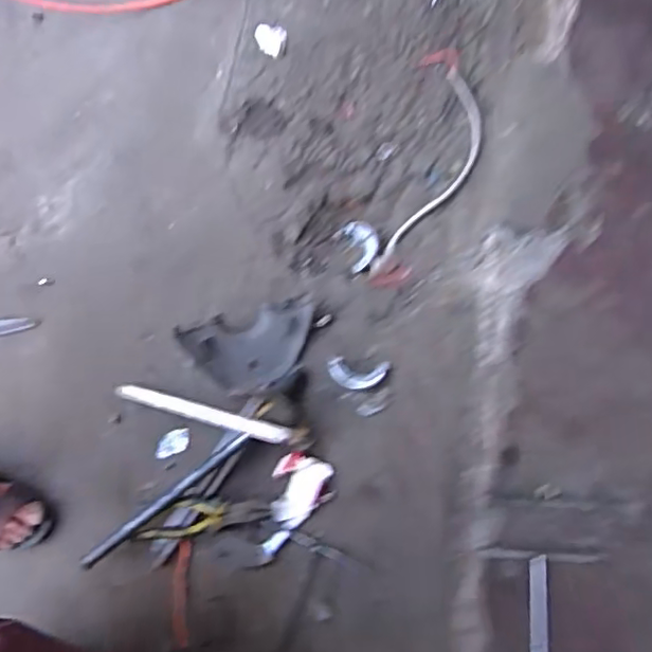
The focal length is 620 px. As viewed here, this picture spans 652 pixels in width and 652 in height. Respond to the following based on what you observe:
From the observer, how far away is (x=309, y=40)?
1091 mm

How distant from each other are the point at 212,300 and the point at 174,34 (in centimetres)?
49.4

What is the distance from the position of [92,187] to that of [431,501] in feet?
2.45

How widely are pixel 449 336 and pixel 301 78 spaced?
0.52m

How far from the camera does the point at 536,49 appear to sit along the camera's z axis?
1.01m

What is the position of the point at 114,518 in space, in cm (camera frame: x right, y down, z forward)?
(-30.7, 27.6, 96.5)

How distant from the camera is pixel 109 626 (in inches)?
36.68

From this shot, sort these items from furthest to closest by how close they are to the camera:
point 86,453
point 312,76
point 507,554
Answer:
point 312,76
point 86,453
point 507,554

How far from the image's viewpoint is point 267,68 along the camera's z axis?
1.06m

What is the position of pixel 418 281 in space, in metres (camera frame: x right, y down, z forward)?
(0.152, -0.076, 1.005)

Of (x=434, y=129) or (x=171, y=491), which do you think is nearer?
(x=171, y=491)

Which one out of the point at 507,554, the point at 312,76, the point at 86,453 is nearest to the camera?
the point at 507,554

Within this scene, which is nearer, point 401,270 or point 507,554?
point 507,554

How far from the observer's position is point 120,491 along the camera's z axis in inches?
38.26

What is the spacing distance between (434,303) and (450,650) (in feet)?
1.59

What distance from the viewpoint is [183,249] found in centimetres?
103.7

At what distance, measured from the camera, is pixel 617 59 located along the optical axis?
0.98 meters

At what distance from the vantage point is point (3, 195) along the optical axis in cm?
106.6

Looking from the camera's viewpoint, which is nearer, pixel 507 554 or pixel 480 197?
pixel 507 554

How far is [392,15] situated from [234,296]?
0.58 meters

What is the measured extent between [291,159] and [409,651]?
0.76 metres

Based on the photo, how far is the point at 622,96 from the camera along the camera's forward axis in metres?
0.98

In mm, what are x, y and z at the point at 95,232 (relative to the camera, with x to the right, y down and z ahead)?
(-382, -160, 1051)
